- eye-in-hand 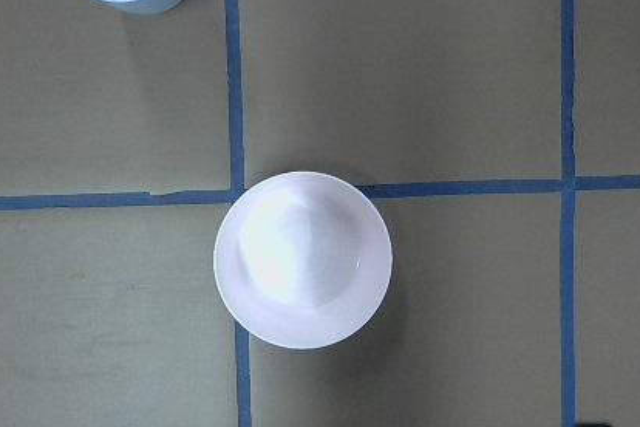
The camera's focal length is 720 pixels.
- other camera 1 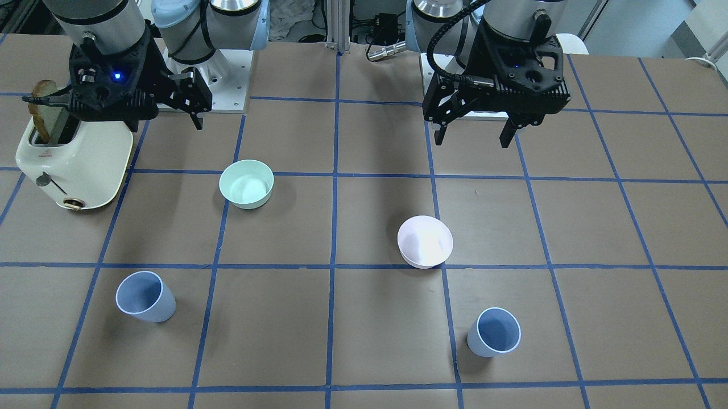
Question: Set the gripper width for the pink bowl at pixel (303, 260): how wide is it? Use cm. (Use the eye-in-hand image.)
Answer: Approximately 12.1 cm.

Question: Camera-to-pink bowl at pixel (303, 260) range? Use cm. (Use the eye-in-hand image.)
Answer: Approximately 51.7 cm.

